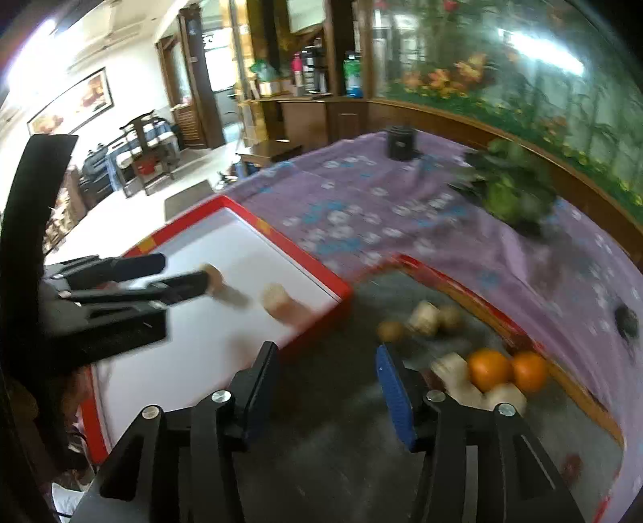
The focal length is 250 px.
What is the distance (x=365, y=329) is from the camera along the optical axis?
19.4cm

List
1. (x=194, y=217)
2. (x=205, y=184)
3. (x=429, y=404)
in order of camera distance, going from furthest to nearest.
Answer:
(x=205, y=184) > (x=194, y=217) > (x=429, y=404)

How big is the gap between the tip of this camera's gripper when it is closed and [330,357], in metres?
0.055

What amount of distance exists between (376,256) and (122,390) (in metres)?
0.291

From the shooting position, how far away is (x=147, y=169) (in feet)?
8.294

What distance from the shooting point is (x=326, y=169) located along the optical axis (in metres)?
0.398

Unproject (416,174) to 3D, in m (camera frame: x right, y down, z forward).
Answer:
(0.156, -0.189, 0.370)

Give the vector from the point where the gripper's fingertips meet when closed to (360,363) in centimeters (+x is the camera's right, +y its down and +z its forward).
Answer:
(2.6, 2.1, 4.8)

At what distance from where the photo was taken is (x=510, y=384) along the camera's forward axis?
127mm

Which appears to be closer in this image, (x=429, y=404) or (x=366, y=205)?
(x=429, y=404)

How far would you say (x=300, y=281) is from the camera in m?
0.228

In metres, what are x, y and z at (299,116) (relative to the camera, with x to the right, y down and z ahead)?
(-0.162, -1.094, 1.319)

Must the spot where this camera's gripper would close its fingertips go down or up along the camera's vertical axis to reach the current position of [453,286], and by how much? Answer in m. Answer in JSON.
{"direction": "up", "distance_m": 0.036}

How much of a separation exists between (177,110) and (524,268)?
15.636 feet

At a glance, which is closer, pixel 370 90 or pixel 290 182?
pixel 290 182

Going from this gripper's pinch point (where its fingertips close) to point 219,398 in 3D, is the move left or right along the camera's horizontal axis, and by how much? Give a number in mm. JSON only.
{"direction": "left", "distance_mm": 35}

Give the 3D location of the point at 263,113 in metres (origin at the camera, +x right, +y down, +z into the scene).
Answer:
(-0.506, -1.432, 1.652)

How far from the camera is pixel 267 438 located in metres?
0.143

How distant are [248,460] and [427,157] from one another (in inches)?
21.25

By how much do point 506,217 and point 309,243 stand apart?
27.3 centimetres

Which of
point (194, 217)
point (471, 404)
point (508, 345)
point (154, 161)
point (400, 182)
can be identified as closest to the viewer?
point (471, 404)

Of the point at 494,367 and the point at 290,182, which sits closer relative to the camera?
the point at 494,367

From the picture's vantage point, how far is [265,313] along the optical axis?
20.7 centimetres

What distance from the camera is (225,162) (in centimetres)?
244.5

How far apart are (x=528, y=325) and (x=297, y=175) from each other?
15.46 inches

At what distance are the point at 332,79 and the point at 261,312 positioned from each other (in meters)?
1.581

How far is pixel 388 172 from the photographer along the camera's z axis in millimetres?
380
